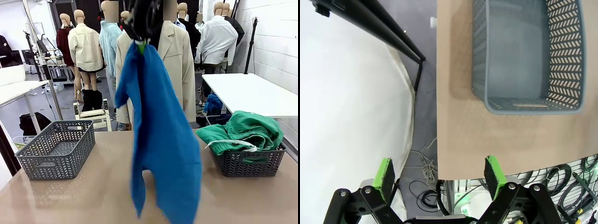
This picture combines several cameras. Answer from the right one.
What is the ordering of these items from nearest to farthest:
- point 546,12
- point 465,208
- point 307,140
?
point 307,140, point 546,12, point 465,208

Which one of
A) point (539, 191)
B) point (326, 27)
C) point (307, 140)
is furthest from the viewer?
point (326, 27)

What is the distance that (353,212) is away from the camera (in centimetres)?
8.4

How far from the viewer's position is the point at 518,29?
33.7 cm

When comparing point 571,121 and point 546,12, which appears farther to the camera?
point 571,121

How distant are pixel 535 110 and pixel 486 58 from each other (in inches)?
4.65

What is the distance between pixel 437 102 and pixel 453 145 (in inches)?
4.10

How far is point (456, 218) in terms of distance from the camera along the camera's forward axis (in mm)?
80

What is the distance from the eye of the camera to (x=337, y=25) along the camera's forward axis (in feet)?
1.113

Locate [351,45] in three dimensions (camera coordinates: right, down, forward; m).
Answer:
(-0.296, -0.203, 0.422)

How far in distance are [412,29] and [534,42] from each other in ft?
3.331

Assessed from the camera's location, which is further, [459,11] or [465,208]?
[465,208]

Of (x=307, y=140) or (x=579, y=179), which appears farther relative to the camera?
(x=579, y=179)

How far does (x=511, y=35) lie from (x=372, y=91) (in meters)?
0.494

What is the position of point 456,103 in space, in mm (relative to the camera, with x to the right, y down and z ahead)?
(17, -20, 366)

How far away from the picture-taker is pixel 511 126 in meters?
0.392

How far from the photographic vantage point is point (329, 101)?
33.0cm

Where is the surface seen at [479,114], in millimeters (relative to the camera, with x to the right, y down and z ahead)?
(69, 4, 377)

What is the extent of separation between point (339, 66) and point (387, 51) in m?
0.470

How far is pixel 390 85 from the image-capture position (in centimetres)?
79.0

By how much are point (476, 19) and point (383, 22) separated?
178mm

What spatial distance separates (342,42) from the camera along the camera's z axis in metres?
0.373

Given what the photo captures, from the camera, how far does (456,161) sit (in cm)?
39.7
